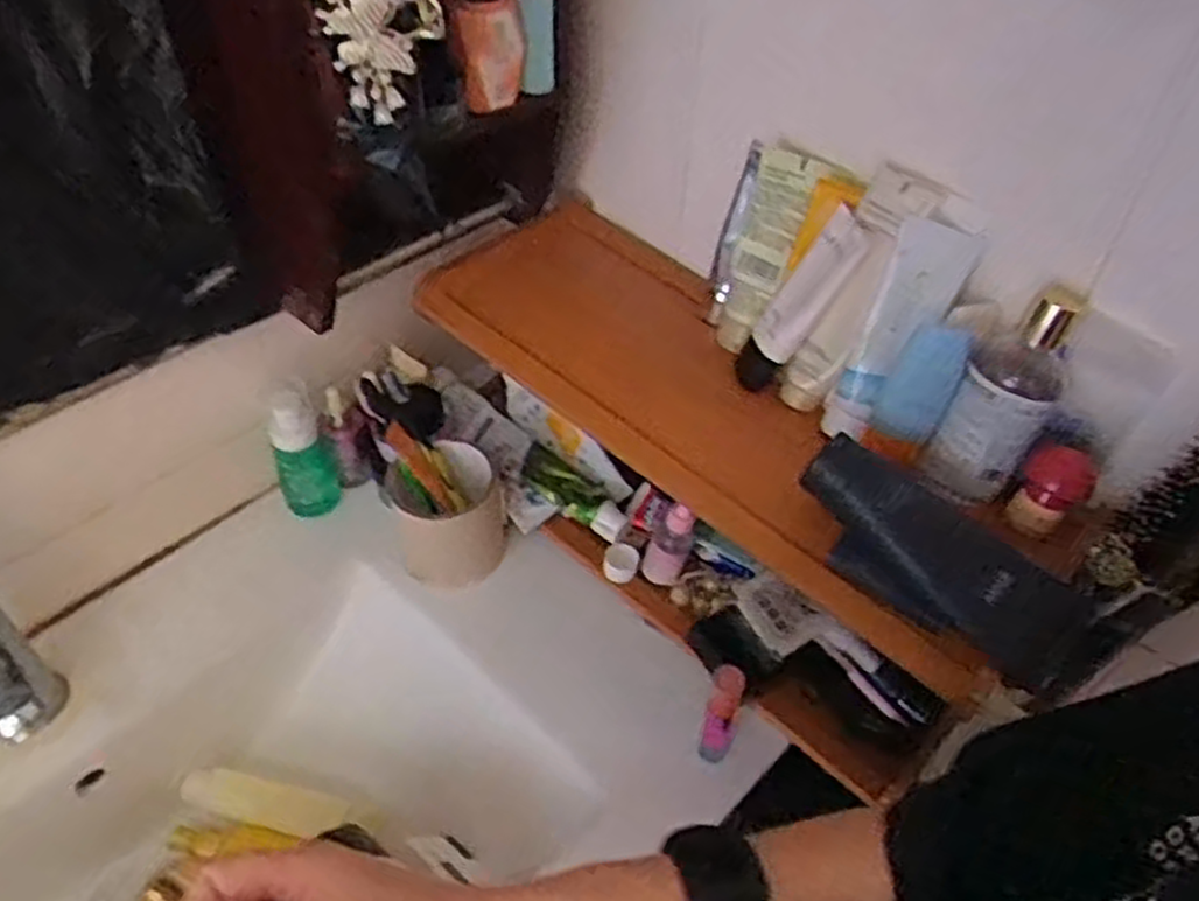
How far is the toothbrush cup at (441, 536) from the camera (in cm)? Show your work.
Edge pixels: (445, 439), (445, 588)
Actual size ≈ 12.2 cm
Size in pixels = 588 − 439 = 149 px
Focal length ≈ 900 px
Depth = focal length × actual size ÷ size in pixels = 900 × 12.2 ÷ 149 = 73.7 cm
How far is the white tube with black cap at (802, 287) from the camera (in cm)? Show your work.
Edge pixels: (857, 220), (740, 385)
Actual size ≈ 13.8 cm
Size in pixels = √((857 − 740)² + (385 − 220)²) = 202 px
Depth = focal length × actual size ÷ size in pixels = 900 × 13.8 ÷ 202 = 61.5 cm
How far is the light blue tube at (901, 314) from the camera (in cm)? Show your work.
Edge pixels: (945, 223), (853, 439)
Actual size ≈ 15.3 cm
Size in pixels = √((945 − 853)² + (439 − 223)²) = 235 px
Depth = focal length × actual size ÷ size in pixels = 900 × 15.3 ÷ 235 = 58.6 cm
